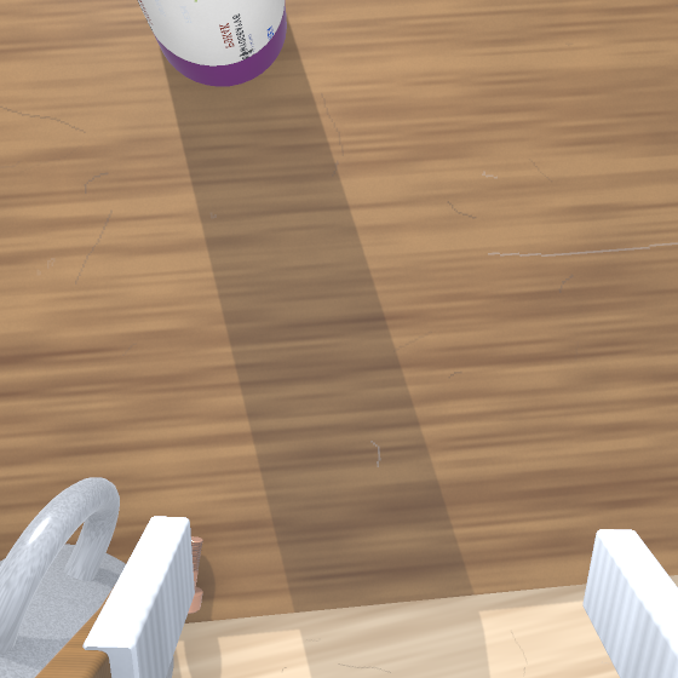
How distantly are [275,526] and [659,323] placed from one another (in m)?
0.166

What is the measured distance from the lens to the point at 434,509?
8.47 inches

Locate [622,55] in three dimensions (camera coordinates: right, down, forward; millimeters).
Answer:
(114, -114, 231)

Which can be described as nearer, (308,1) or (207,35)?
(207,35)

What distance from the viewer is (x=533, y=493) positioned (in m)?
0.217

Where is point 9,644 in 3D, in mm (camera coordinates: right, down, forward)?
(-78, 72, 137)

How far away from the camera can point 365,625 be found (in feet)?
0.702

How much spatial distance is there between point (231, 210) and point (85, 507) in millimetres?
119

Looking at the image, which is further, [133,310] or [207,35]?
[133,310]

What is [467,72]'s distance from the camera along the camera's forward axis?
0.228 meters

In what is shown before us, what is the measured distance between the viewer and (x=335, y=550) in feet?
0.699

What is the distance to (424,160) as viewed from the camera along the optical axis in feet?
0.739

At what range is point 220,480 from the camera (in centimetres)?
21.4

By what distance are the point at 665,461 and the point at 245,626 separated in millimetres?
170

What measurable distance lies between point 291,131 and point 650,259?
0.149 m

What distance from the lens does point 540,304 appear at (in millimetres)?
222
